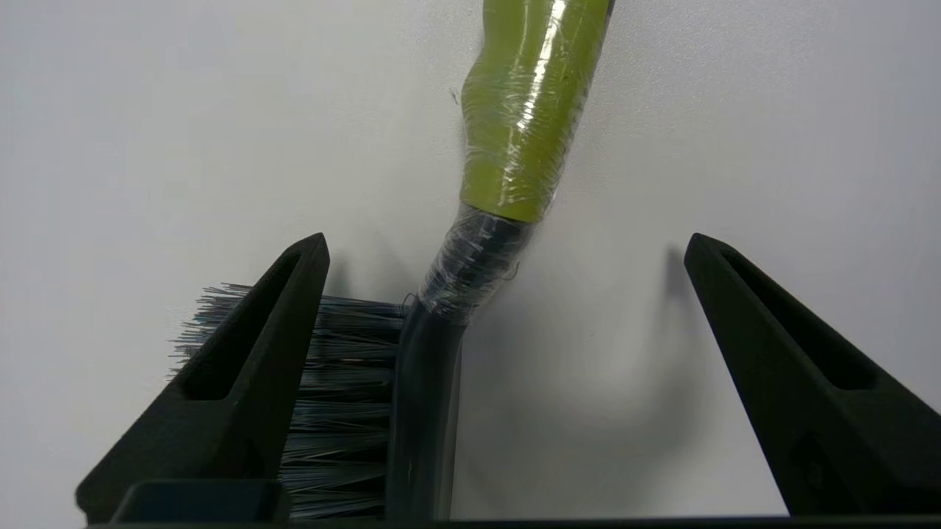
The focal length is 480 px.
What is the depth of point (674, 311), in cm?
14.5
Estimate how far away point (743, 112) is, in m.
0.126
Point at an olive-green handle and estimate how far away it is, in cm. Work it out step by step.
Location: (527, 81)
Endpoints: (464, 86), (579, 114)
Span in pixels = sqrt((579 - 464)**2 + (114 - 86)**2) = 118 px
True span ~ 2.7 cm
Distance = focal length * true span / span in pixels = 480 * 2.7 / 118 = 11.0 cm
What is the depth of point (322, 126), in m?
0.141
